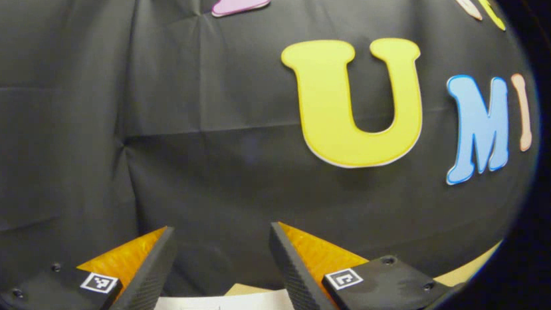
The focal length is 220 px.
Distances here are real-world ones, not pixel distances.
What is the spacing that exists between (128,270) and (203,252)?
613mm

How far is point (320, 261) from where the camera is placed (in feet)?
0.334

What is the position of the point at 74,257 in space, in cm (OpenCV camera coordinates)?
(-53.7, 38.3, 33.9)

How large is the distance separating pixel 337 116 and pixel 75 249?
0.830 metres

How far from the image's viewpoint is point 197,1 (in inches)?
19.44

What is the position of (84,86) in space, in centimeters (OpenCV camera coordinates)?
(-53.7, -21.3, 39.3)

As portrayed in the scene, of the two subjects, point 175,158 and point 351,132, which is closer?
point 351,132

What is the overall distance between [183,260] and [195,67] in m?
0.731

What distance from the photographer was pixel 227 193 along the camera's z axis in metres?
0.553

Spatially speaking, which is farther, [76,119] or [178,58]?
[178,58]

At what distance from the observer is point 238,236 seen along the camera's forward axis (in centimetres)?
56.6

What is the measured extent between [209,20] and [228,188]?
568mm

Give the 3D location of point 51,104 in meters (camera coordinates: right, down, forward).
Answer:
(-0.565, -0.132, 0.297)

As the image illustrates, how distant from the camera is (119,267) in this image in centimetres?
7.3

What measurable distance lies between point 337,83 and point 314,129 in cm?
13.6

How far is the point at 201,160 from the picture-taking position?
0.553 meters

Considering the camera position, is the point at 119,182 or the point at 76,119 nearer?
the point at 76,119

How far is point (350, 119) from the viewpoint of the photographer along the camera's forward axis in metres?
0.476

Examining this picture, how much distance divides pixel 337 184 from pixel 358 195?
0.067 m

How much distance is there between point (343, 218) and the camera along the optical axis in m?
0.519

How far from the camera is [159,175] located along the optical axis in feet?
1.867
